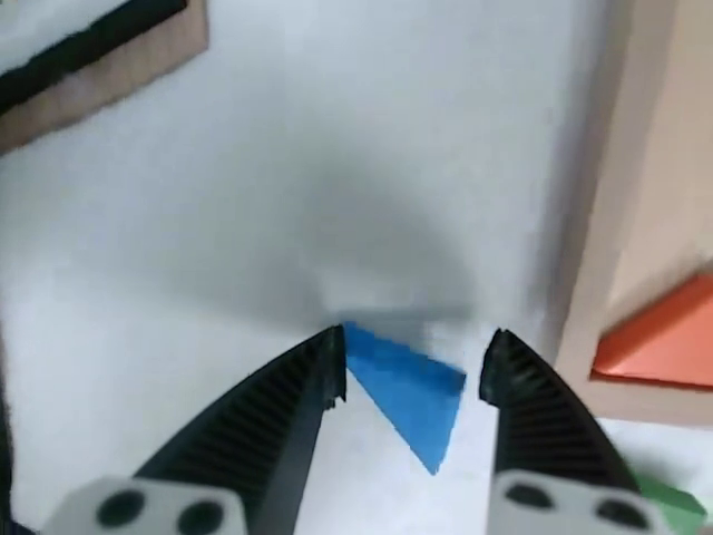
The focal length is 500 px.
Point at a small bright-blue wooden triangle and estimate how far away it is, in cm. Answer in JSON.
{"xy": [407, 385], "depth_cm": 11.9}
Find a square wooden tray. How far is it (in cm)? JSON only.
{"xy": [630, 167], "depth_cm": 11.7}
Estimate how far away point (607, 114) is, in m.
0.112
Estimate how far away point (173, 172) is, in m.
0.110
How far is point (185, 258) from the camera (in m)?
0.117
